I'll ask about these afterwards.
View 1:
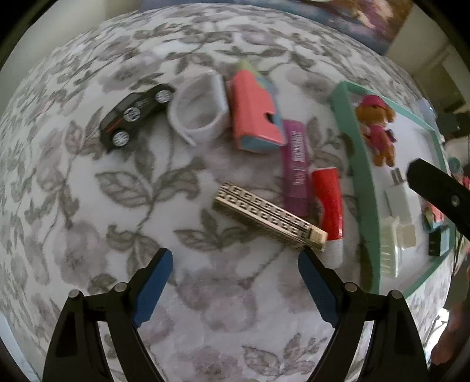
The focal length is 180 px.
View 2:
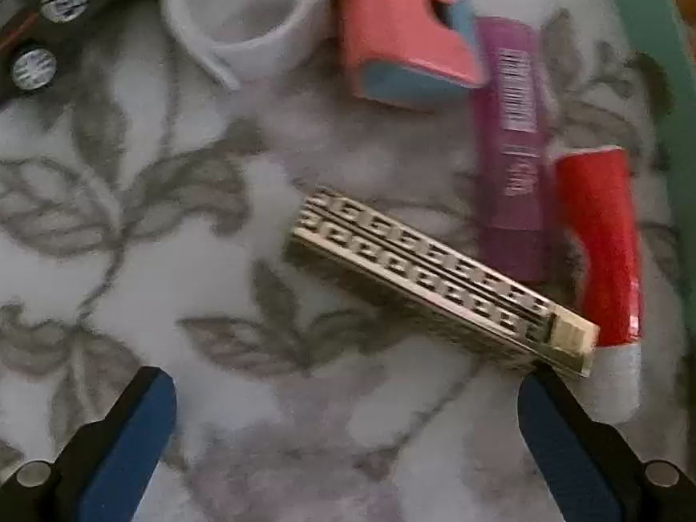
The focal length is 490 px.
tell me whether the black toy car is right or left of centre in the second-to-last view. left
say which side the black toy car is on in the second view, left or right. left
